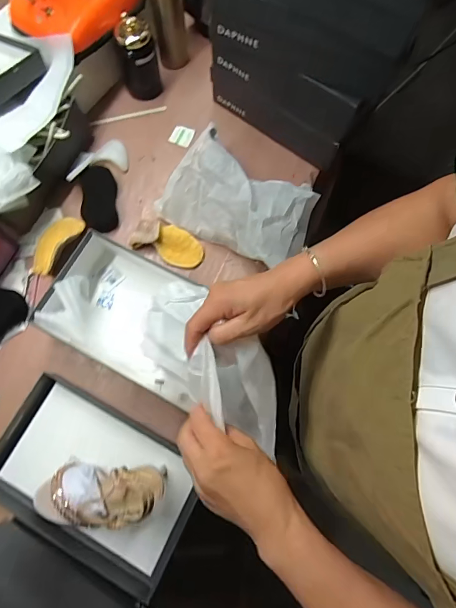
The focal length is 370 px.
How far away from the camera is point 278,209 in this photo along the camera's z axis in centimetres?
60.2

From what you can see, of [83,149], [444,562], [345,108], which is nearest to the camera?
[444,562]

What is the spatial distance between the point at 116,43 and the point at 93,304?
0.475 m

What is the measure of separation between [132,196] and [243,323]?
463 mm

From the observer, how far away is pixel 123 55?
25.59 inches

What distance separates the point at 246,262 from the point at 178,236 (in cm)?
13.2

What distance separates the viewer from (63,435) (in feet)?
2.027

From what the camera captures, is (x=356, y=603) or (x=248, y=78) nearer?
(x=356, y=603)

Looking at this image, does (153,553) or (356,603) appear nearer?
(356,603)

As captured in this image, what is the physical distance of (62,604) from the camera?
462mm

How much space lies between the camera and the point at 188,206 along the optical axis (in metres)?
0.666

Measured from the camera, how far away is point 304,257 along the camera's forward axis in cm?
39.8

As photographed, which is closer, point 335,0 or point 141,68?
point 335,0

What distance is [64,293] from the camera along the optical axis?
58.2 cm

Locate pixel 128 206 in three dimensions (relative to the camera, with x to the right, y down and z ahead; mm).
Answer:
(-196, -196, 707)

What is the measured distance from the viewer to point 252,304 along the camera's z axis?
0.369 metres

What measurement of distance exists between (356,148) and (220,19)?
0.585 m

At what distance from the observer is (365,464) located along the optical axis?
12.48 inches

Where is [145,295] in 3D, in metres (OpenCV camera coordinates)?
(-0.150, -0.022, 0.668)

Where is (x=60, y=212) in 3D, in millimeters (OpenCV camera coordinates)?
(-324, -181, 694)

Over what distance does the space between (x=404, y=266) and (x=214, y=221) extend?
16.02 inches

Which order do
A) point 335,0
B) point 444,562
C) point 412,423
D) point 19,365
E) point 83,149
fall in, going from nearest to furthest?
1. point 444,562
2. point 412,423
3. point 335,0
4. point 19,365
5. point 83,149

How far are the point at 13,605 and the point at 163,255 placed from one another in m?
0.489
